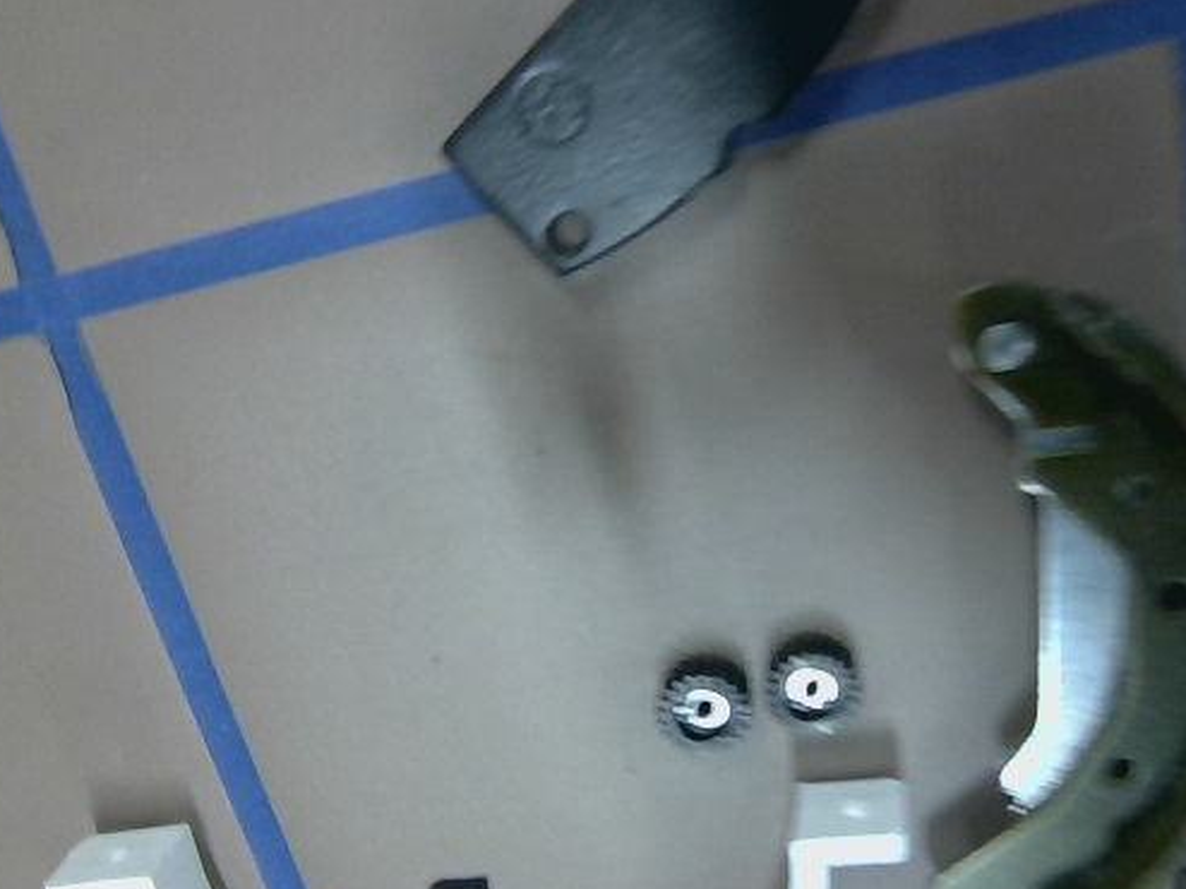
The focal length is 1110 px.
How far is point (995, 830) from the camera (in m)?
0.268
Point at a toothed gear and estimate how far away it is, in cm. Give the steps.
Position in the image: (702, 702)
Edges: (659, 701), (750, 701)
Apparent span = 750 - 659 = 91 px
Physical span ≈ 2.1 cm
Distance from the camera = focal length * physical span / apparent span = 1110 * 2.1 / 91 = 25.6 cm
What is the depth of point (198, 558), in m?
0.251
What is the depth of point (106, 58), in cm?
22.0
